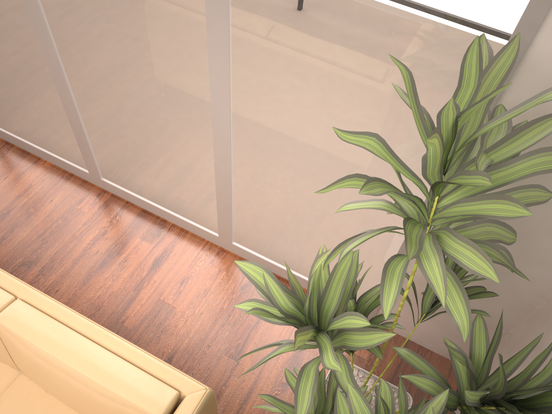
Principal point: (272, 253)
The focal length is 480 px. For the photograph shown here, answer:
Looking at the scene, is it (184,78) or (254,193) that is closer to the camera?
(184,78)

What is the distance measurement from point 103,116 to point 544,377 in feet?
7.88

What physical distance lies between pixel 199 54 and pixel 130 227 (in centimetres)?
151

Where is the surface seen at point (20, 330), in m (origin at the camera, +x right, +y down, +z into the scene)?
(-0.98, 0.30, 1.85)

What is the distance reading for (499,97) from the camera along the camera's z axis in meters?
1.49

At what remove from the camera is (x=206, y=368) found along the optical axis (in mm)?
2669

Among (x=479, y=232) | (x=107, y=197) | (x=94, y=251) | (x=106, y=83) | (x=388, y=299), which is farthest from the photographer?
(x=107, y=197)

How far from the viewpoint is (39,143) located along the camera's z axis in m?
3.26

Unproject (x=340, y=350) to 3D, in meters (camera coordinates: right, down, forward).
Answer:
(0.26, 0.37, 1.82)

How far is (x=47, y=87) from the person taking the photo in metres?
2.68

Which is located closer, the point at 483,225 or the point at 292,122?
the point at 483,225

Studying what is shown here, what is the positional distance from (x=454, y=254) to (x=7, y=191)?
10.2ft

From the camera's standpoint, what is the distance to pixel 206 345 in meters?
2.74

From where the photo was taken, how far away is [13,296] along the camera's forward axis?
6.40 feet

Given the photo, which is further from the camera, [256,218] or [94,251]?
[94,251]

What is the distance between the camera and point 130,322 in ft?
9.15

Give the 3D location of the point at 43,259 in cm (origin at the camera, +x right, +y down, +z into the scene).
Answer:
(-143, 4, 298)

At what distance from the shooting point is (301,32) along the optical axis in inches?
64.7

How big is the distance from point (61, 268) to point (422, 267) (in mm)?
2446

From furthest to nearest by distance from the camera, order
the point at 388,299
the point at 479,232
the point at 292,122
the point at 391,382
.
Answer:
the point at 391,382 > the point at 292,122 > the point at 479,232 > the point at 388,299

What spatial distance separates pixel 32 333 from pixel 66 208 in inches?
61.0

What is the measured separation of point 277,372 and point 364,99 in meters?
1.59

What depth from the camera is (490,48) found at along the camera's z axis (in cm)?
118
